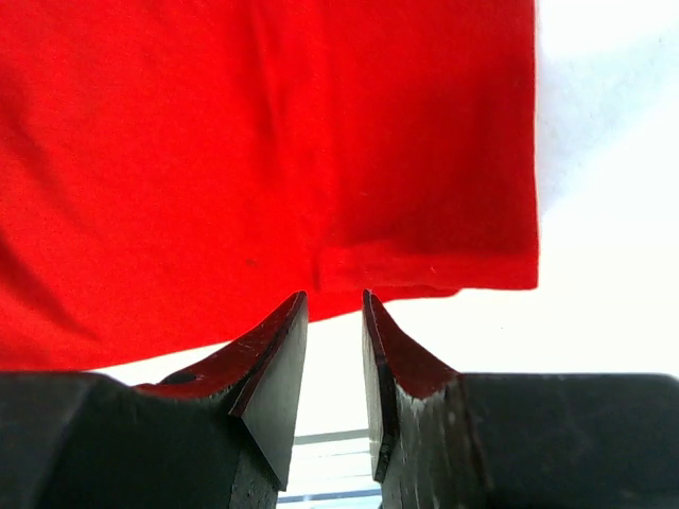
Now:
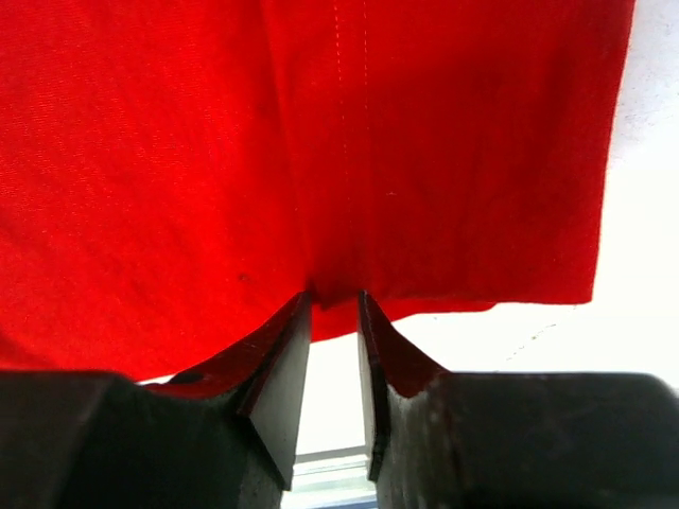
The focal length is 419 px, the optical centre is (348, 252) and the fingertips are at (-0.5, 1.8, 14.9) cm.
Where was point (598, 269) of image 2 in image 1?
[541, 261]
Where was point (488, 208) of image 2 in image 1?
[442, 207]
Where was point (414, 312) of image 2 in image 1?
[391, 298]
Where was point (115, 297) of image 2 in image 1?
[150, 278]
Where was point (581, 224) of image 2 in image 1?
[520, 219]
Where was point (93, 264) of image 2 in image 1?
[135, 250]
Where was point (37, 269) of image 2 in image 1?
[93, 254]
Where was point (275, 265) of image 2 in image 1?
[274, 254]
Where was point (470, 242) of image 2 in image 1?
[430, 235]
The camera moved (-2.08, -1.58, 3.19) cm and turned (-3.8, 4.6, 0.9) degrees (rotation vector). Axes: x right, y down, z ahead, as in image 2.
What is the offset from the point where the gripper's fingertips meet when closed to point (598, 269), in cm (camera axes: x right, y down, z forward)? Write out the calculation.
Same point in image 1: (541, 261)
Lens distortion: small
Without the rotation = (541, 261) rotated by (3.8, -4.6, -0.9) degrees = (502, 231)
Shift in x = 502 - 598 = -96 px
Pixels from centre = 502 - 348 = 154 px
Depth = (focal length * move right - pixels from centre * move ahead) / shift = (419 * (-2.08) - 154 * 3.19) / (-96) = (-871.52 - 491.26) / (-96) = -1362.78 / (-96) = 14.2 cm
Right of the camera = (x - centre x) * depth / focal length = (598 - 348) * 14.2 / 419 = 8.5 cm
Down from the camera = (y - centre y) * depth / focal length = (269 - 252) * 14.2 / 419 = 0.6 cm
From the fingertips = (right, down, depth) - fingertips = (8.5, 0.6, 14.2) - (-0.5, 1.8, 14.9) = (9.0, -1.2, -0.7) cm
Between the fingers? no
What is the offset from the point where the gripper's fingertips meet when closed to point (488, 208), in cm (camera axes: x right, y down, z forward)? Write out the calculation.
Same point in image 1: (442, 207)
Lens distortion: small
Without the rotation = (442, 207) rotated by (3.8, -4.6, -0.9) degrees = (407, 178)
Shift in x = 407 - 488 = -81 px
Pixels from centre = 407 - 348 = 59 px
Depth = (focal length * move right - pixels from centre * move ahead) / shift = (419 * (-2.08) - 59 * 3.19) / (-81) = (-871.52 - 188.21) / (-81) = -1059.73 / (-81) = 13.1 cm
Right of the camera = (x - centre x) * depth / focal length = (488 - 348) * 13.1 / 419 = 4.4 cm
Down from the camera = (y - centre y) * depth / focal length = (208 - 252) * 13.1 / 419 = -1.4 cm
From the fingertips = (right, down, depth) - fingertips = (4.4, -1.4, 13.1) - (-0.5, 1.8, 14.9) = (4.9, -3.2, -1.8) cm
Between the fingers? no
